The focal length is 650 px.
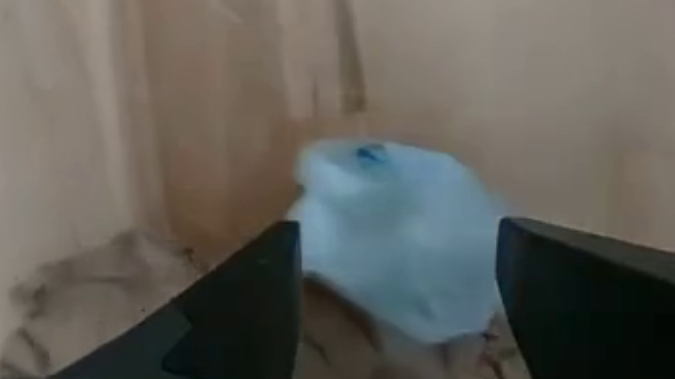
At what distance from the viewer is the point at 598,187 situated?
0.478 feet

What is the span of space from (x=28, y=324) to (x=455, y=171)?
9.3cm

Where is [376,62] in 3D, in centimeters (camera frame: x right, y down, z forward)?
(0.9, -2.9, 14.4)

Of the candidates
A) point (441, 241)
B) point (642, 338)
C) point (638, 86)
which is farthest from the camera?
point (638, 86)

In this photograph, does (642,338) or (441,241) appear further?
(441,241)

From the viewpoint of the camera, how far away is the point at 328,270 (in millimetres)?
123

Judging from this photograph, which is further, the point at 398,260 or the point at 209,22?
the point at 209,22

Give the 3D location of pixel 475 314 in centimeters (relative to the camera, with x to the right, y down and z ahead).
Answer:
(2.6, 2.4, 12.5)

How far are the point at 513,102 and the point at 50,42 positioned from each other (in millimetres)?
107

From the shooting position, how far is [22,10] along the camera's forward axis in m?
0.15

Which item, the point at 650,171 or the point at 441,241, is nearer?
the point at 441,241

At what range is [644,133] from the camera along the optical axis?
5.64 inches

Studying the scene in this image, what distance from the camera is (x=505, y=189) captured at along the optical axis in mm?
147

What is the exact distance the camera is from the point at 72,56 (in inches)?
5.79

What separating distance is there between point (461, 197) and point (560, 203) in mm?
36

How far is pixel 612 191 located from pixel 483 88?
1.48 inches

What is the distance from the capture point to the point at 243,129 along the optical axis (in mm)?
148

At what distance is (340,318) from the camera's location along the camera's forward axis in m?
0.15

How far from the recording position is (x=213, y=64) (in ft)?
0.48

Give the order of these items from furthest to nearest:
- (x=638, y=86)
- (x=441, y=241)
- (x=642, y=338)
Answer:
(x=638, y=86), (x=441, y=241), (x=642, y=338)

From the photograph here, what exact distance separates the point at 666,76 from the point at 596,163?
0.081ft

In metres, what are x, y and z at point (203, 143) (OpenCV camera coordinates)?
(-0.031, -0.011, 0.149)

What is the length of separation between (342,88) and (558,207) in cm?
5.6
